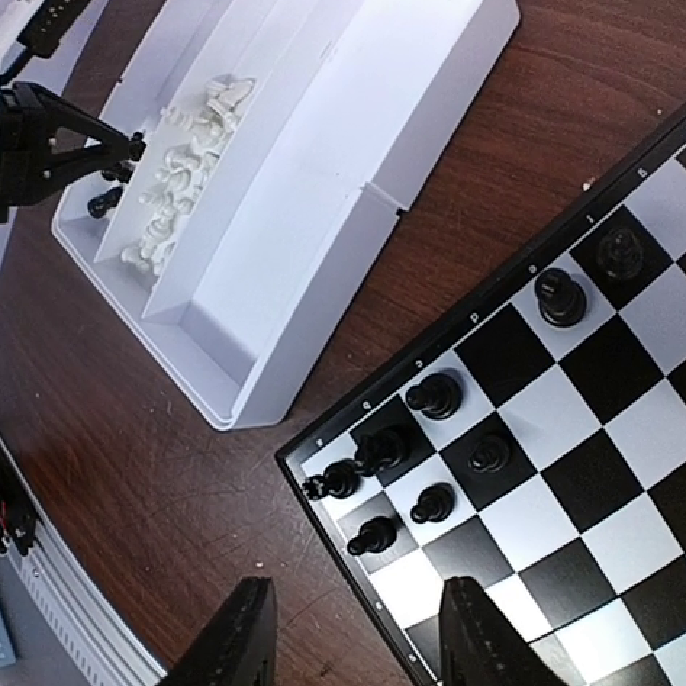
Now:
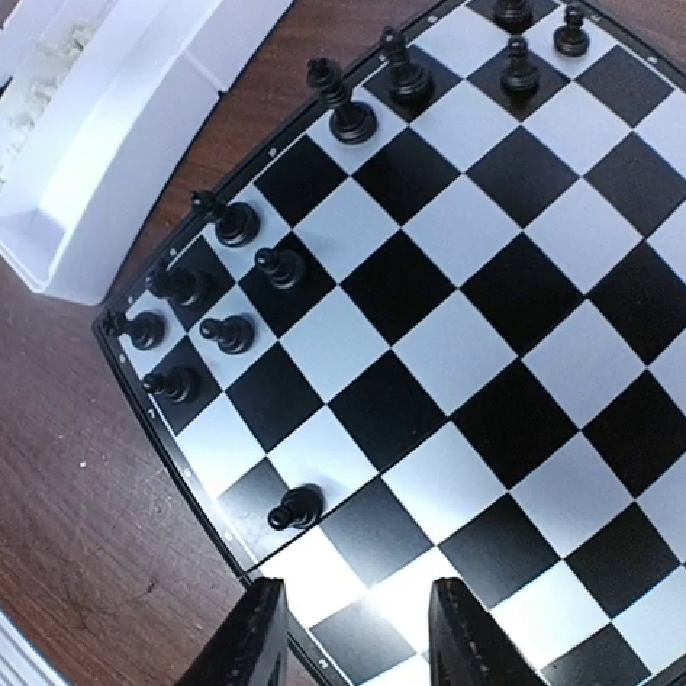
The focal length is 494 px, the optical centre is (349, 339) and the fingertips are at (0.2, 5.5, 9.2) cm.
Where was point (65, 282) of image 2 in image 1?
[248, 417]
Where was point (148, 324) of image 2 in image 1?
[343, 475]
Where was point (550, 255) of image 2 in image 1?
out of view
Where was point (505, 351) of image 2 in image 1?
[675, 548]
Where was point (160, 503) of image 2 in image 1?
[341, 613]
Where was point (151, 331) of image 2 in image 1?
[347, 483]
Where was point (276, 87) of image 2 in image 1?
[464, 216]
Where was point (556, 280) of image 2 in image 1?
out of view
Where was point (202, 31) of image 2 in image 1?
[386, 160]
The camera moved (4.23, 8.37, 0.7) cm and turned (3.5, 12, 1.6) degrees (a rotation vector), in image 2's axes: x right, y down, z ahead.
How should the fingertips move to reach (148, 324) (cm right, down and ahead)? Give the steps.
Match in image 1: (343, 475)
Lens distortion: small
Corrected for the turn = (343, 475) rotated by (-3.5, -12, -1.6) degrees = (241, 514)
Disparity in y = 514 - 324 = 190 px
Pixels from centre = 514 - 339 = 175 px
Depth = (focal length * move down - pixels from centre * move ahead) / disparity = (494 * 8.37 - 175 * 0.7) / 190 = (4134.78 - 122.5) / 190 = 4012.28 / 190 = 21.1 cm
Right of the camera: about -9.1 cm
Down from the camera: about -0.7 cm
From the fingertips = (right, down, depth) - fingertips = (-9.1, -0.7, 21.1) - (0.2, 5.5, 9.2) = (-9.3, -6.2, 11.9) cm
Is that point where the fingertips would close? no
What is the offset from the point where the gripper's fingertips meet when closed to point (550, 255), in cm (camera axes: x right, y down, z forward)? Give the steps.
Match in image 1: out of view, so can't triangulate
Estimated depth: about 16.0 cm
Right of the camera: about 7.0 cm
Down from the camera: about -2.9 cm
From the fingertips = (right, down, depth) - fingertips = (7.0, -2.9, 16.0) - (0.2, 5.5, 9.2) = (6.8, -8.4, 6.8) cm
Is that point where the fingertips would close? no
